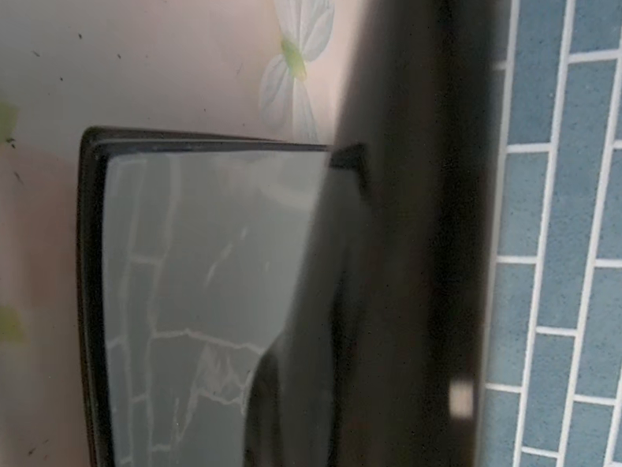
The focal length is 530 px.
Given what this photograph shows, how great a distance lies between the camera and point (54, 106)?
0.511ft

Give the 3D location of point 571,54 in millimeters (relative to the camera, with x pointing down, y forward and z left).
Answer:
(-127, 479, -209)

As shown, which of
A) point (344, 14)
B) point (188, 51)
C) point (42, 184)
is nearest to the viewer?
point (42, 184)

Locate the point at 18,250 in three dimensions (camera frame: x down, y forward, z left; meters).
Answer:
(0.005, 0.141, 0.079)

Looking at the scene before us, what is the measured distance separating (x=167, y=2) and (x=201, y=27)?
2.0cm

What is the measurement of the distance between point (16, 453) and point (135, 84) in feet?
0.37

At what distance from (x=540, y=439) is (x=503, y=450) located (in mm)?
39

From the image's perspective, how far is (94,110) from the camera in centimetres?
16.9

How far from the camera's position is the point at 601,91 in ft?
1.56

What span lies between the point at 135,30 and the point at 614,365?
49.0 cm

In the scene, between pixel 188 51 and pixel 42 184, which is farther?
pixel 188 51

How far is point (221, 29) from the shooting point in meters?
0.23

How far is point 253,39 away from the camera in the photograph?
25.8 centimetres

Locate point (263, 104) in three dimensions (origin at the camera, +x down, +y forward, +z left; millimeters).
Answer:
(-53, 268, 24)

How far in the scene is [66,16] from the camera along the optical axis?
0.529 ft

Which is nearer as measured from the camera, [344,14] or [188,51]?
[188,51]

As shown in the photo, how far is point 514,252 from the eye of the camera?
1.686ft

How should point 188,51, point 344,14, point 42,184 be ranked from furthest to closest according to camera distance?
1. point 344,14
2. point 188,51
3. point 42,184

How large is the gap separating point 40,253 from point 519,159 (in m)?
0.44

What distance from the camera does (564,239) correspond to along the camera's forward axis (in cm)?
49.6

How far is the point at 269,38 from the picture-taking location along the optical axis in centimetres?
27.3

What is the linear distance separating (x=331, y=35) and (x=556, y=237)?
0.28 meters
